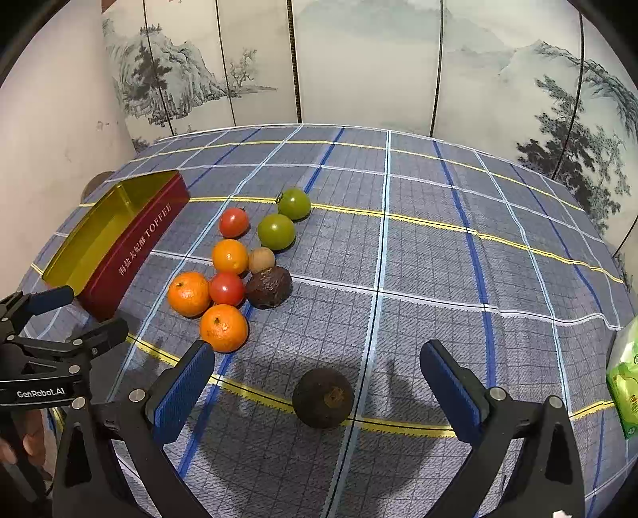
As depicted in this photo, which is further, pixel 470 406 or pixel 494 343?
pixel 494 343

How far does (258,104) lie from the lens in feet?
2.917

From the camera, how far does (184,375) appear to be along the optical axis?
7.4 cm

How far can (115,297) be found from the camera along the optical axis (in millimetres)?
204

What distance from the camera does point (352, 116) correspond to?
0.757 meters

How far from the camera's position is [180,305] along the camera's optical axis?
0.593 feet

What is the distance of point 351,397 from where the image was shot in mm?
137

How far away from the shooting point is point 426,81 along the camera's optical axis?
1.861ft

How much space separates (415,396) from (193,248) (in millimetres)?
267

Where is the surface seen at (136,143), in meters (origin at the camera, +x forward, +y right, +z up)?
(1.279, -1.357, 0.957)

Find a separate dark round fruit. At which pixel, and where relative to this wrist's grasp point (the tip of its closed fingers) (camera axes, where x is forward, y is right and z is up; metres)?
(323,397), offset (0.001, 0.002, -0.038)

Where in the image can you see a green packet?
(624, 382)

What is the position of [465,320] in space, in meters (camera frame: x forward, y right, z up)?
(0.182, 0.130, -0.043)

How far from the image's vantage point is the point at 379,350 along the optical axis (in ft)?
0.571

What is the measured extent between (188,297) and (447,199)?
33.3cm

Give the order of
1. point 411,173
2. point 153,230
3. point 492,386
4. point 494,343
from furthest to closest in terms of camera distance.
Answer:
point 411,173 > point 153,230 > point 494,343 > point 492,386

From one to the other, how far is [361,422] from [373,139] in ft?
1.597

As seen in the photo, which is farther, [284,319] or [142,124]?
[142,124]

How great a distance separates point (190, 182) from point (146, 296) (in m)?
0.244
